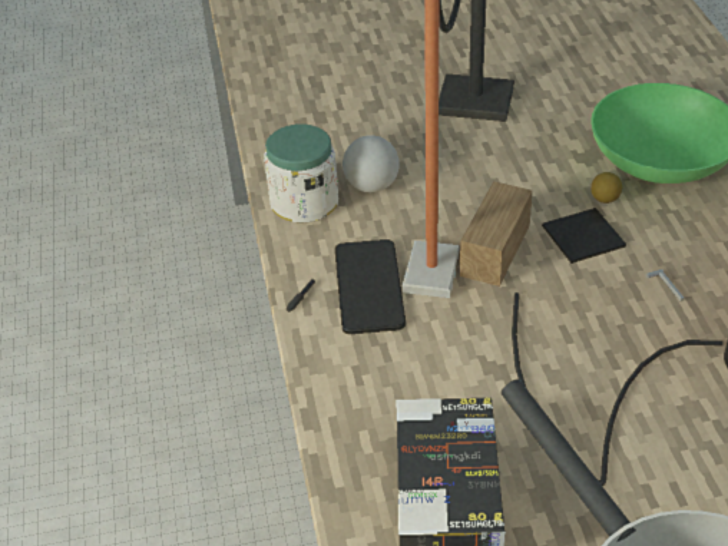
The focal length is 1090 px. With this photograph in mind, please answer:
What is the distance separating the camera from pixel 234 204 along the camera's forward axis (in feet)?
7.827

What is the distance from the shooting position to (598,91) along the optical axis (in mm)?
1579

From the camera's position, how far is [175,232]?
232.4 centimetres

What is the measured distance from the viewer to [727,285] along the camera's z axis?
50.16 inches

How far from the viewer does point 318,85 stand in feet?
5.305

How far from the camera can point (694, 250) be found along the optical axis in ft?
4.338

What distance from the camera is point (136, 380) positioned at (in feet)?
6.633
